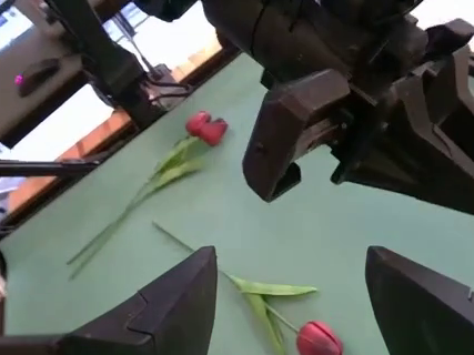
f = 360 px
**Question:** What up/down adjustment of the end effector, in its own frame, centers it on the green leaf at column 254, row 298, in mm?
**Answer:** Move 179 mm down.

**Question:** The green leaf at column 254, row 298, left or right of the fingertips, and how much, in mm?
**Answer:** 23 mm to the left.

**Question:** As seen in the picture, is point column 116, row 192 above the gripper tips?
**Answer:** Yes.

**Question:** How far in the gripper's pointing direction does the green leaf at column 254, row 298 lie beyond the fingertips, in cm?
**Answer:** It's 22.8 cm.

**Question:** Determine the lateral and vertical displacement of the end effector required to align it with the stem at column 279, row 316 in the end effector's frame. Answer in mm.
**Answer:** It's 2 mm to the right and 185 mm down in the gripper's frame.

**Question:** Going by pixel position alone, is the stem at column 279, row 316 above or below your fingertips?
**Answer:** In the picture, the stem at column 279, row 316 is below the fingertips.

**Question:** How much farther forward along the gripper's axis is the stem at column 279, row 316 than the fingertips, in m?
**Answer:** 0.207 m in the pointing direction.

